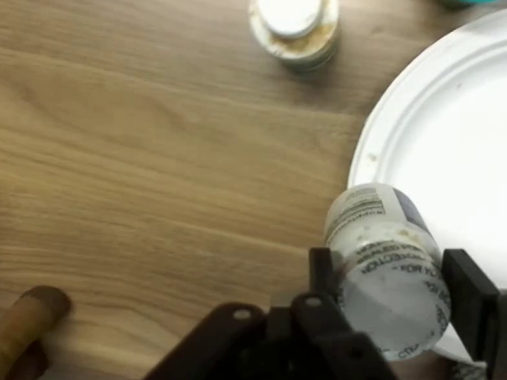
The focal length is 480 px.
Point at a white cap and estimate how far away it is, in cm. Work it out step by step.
Pixel: (290, 0)
Edges: (258, 8), (321, 8)
Apparent span = 321 - 258 = 63 px
Real span ~ 2.6 cm
Depth = focal length * real span / apparent span = 480 * 2.6 / 63 = 19.8 cm
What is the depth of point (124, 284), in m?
0.34
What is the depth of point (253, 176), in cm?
31.2
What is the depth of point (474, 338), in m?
0.14
